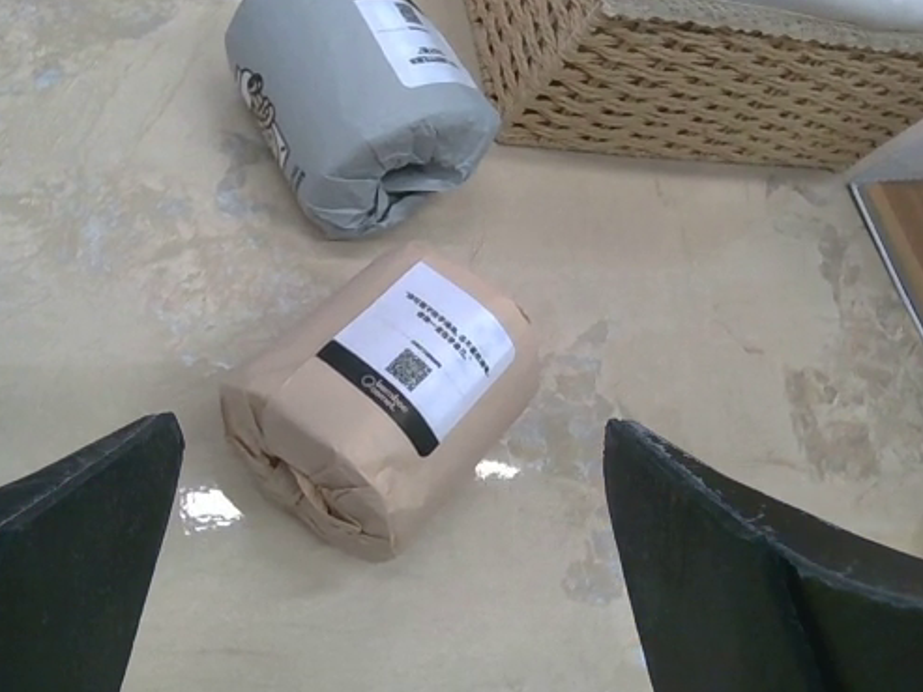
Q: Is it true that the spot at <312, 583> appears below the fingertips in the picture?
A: Yes.
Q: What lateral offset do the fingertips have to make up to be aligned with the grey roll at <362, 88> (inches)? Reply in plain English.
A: With respect to the gripper tips, the lateral displacement of the grey roll at <362, 88> is 0.9 inches to the left.
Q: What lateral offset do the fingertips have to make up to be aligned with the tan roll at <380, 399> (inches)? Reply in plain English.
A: With respect to the gripper tips, the lateral displacement of the tan roll at <380, 399> is 0.4 inches to the left.
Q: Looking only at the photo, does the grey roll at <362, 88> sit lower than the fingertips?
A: No.
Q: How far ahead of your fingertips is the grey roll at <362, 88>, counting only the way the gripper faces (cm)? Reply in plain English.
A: Along where the gripper points, the separation between its tips and the grey roll at <362, 88> is 23.5 centimeters.
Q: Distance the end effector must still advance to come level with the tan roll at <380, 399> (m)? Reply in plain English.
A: The tan roll at <380, 399> lies ahead of the gripper tips, along the gripper axis, by 0.084 meters.
